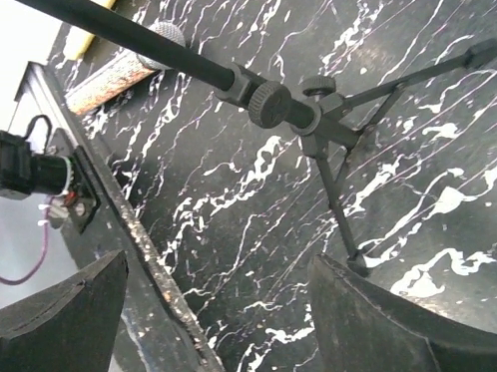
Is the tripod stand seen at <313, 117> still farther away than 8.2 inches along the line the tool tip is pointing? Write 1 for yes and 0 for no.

0

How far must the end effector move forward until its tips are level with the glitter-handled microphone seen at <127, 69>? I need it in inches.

13.9 inches more.

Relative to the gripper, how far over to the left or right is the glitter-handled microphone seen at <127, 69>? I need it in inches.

Best guess: 4.4 inches to the left.

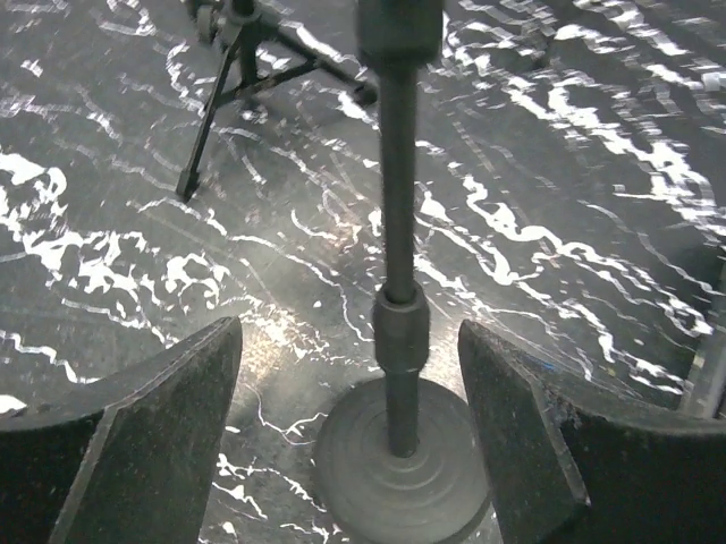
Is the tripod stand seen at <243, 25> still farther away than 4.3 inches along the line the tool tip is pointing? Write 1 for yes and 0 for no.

1

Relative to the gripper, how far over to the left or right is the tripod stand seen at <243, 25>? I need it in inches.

Best guess: 2.7 inches to the left.

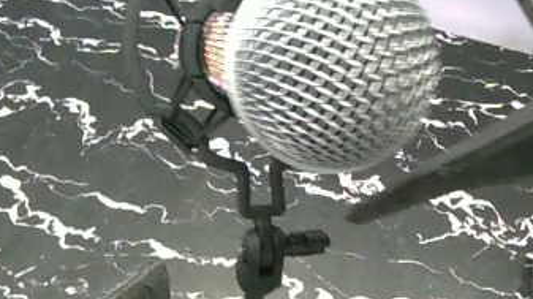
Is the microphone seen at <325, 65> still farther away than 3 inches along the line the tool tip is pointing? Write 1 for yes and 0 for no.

0

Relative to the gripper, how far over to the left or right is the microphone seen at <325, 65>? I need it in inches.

Best guess: 0.2 inches to the left.

